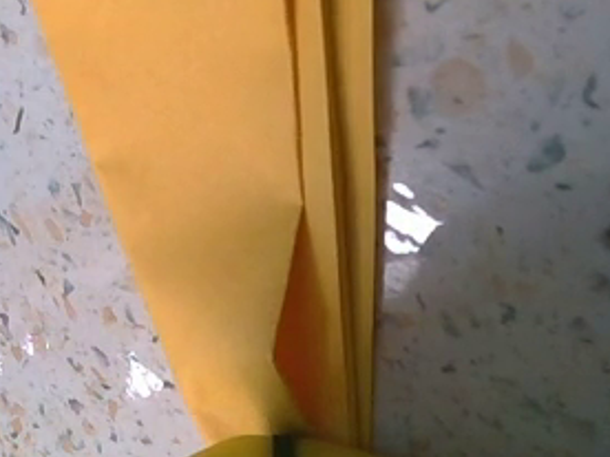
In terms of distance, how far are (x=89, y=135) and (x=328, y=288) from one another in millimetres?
32

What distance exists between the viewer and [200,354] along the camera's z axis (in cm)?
9.4

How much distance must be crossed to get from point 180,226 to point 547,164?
0.039m

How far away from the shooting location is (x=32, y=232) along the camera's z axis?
0.371ft

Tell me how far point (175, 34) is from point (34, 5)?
0.065ft

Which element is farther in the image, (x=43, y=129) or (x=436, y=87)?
(x=43, y=129)

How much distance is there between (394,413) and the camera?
0.282 ft

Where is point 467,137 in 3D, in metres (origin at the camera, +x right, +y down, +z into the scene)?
(0.013, -0.007, 0.071)

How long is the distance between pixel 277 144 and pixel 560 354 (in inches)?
1.18

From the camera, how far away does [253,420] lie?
9.3cm

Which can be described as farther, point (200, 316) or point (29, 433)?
point (29, 433)

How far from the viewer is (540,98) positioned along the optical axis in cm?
6.6

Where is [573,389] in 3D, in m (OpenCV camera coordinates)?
(0.022, 0.013, 0.073)

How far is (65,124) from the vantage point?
3.99 inches

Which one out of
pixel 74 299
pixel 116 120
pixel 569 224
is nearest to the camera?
pixel 569 224

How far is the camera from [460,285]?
0.250 feet

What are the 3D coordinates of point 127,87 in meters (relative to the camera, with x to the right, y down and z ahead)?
(-0.018, -0.014, 0.086)

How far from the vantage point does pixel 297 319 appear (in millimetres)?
84

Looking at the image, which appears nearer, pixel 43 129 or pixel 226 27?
pixel 226 27

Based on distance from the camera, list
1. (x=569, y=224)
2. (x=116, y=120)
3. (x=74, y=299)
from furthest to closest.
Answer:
(x=74, y=299)
(x=116, y=120)
(x=569, y=224)

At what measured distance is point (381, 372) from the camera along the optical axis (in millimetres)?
85

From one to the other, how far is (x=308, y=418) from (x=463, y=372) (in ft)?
0.059
